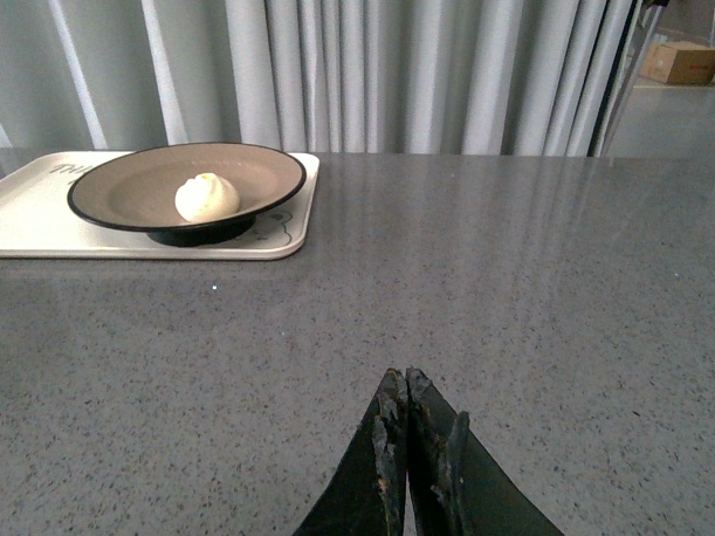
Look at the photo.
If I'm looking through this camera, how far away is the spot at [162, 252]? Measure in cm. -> Depth: 42.3 cm.
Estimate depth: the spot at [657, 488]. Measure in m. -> The camera is 0.237 m from the spot at [657, 488].
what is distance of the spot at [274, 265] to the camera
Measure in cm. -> Somewhere near 42.8 cm.
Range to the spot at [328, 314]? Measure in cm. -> 36.3 cm from the camera.
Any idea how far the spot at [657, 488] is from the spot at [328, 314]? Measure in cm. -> roughly 23.1 cm
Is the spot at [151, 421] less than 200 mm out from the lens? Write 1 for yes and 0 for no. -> 0
